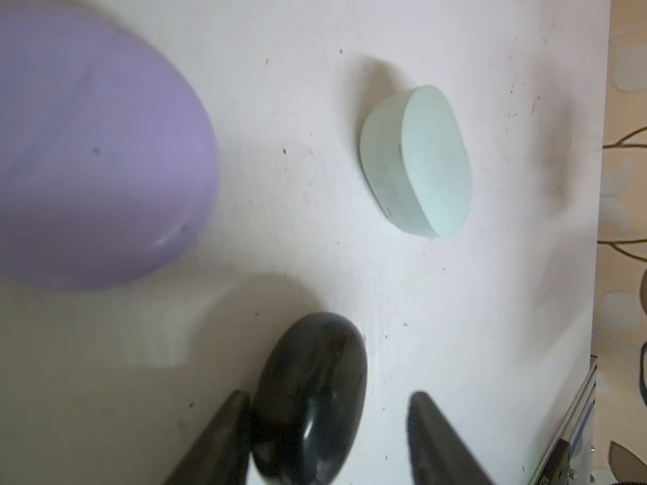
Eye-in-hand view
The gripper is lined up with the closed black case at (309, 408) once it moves 0.2 inches to the left and 0.5 inches up.
